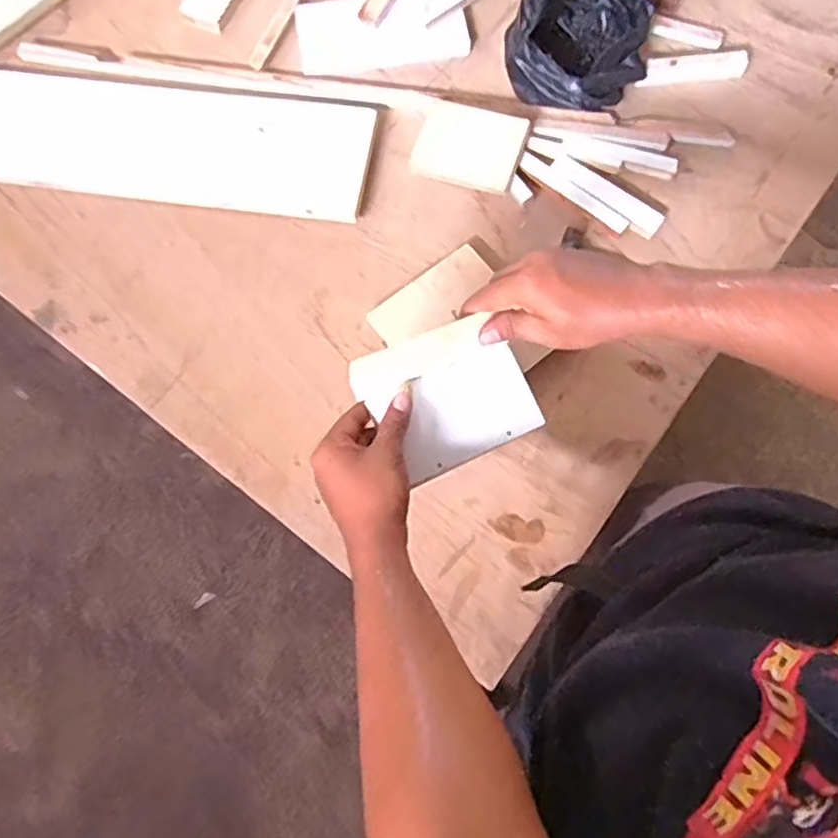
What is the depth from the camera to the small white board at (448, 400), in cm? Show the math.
Opposite edges: (375, 419), (512, 353)
Physical size parallel to the image plane ≈ 13.7 cm
Size in pixels = √((512 - 375)² + (419 - 353)²) = 152 px
Focal length ≈ 700 px
Distance = focal length · physical size / size in pixels = 700 · 13.7 / 152 = 63.1 cm
